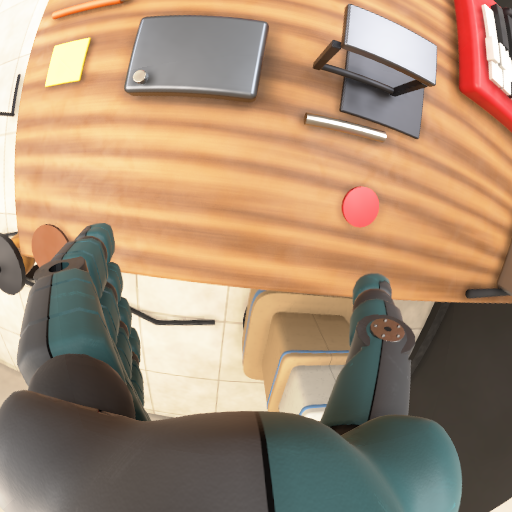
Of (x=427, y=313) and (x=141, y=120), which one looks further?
(x=427, y=313)

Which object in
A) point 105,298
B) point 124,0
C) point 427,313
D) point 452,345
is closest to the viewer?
point 105,298

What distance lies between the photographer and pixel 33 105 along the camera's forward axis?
0.753 feet

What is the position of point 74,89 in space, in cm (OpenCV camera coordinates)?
(-25.0, -22.9, 23.5)

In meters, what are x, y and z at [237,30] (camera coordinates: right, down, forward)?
(-0.021, -0.255, 0.209)

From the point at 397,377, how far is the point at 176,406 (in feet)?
5.978

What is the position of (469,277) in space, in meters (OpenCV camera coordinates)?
(0.432, 0.044, 0.389)

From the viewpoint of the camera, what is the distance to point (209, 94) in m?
0.242

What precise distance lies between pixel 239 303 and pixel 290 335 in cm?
40.4

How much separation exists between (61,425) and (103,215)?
341 mm

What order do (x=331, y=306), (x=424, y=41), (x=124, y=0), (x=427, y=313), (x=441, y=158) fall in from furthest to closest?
(x=427, y=313), (x=331, y=306), (x=441, y=158), (x=124, y=0), (x=424, y=41)

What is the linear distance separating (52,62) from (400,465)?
1.593 ft

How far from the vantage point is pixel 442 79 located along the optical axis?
0.840ft

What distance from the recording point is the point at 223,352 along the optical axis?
1322 millimetres

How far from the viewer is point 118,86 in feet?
0.801

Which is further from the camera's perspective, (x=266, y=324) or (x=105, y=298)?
(x=266, y=324)

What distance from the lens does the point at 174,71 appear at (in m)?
0.223

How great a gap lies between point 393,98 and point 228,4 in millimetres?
253

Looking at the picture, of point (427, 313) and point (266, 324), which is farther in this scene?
point (427, 313)

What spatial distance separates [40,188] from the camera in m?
0.278

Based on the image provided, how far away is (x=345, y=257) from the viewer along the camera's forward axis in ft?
1.150

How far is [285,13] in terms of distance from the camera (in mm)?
223

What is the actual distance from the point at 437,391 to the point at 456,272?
4.645 ft
